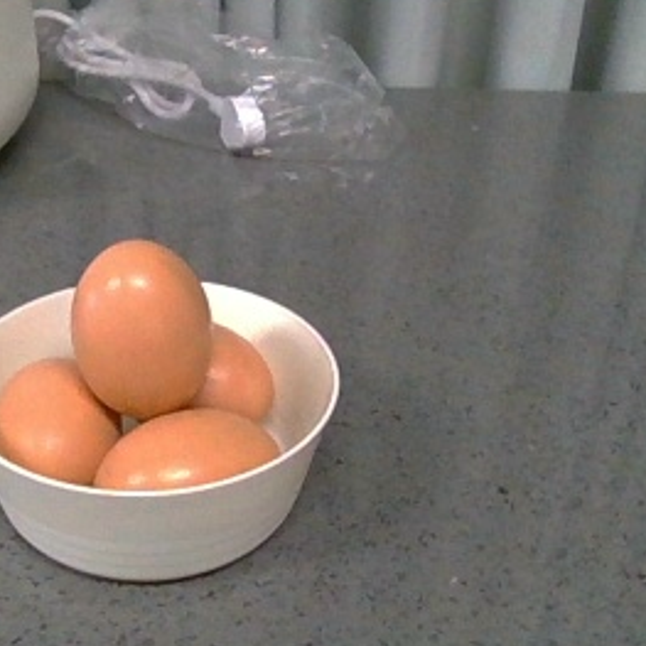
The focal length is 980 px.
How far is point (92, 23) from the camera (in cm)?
69.2
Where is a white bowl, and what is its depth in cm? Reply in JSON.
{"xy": [180, 531], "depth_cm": 27.3}
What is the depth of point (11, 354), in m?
0.33
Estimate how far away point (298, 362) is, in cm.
33.0
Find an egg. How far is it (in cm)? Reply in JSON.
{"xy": [141, 310], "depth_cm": 28.7}
